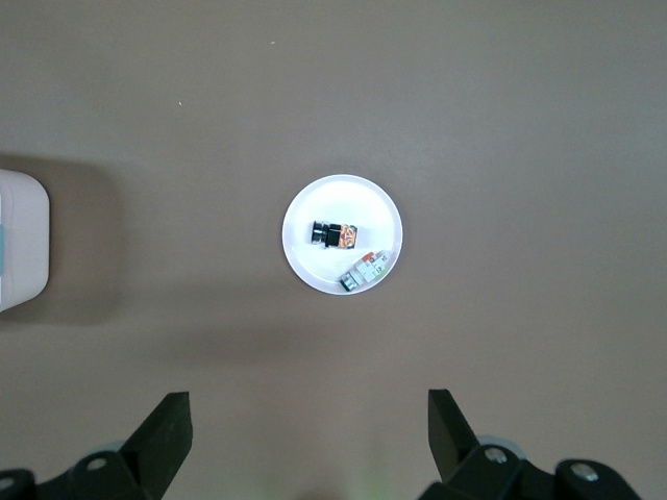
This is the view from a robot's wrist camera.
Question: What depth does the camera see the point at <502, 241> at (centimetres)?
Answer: It's roughly 64.2 centimetres from the lens.

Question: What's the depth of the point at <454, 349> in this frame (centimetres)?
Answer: Depth: 66.0 centimetres.

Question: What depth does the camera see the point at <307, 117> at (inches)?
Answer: I'd estimate 24.2 inches.

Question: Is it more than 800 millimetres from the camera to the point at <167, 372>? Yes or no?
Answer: no

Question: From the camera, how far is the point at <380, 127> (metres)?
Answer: Looks like 0.619 metres.

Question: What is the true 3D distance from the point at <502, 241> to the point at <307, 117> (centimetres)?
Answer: Best guess: 36.3 centimetres.

